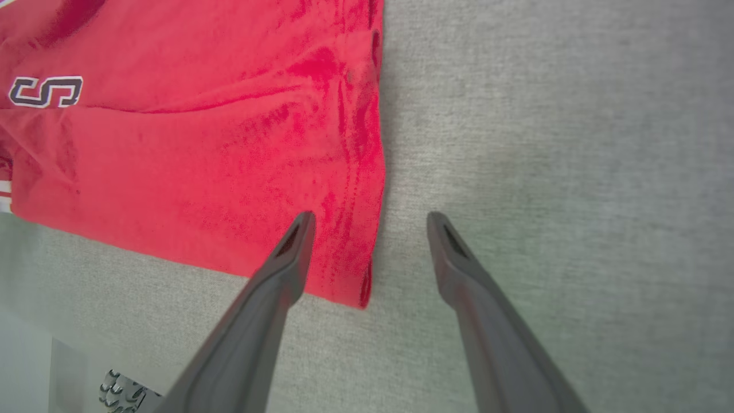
Measure the straight-line distance from the hem at pixel <373, 172> to the spot at pixel <268, 57>. I need it in mm. Format: JSON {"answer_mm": 86}
Of the two, the hem at pixel <373, 172> and the spot at pixel <155, 78>, which is closest to the camera? Format: JSON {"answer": "hem at pixel <373, 172>"}
Find how much deeper the spot at pixel <129, 15> is than the spot at pixel <268, 57> in this image. I need it in mm. Format: JSON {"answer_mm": 44}
Would you say the spot at pixel <145, 176> is behind the spot at pixel <667, 64>, depth-wise, from the camera's view? Format: JSON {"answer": true}
What depth would a depth sensor at the camera report for the spot at pixel <69, 332>? I need it in mm. Format: JSON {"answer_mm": 215}
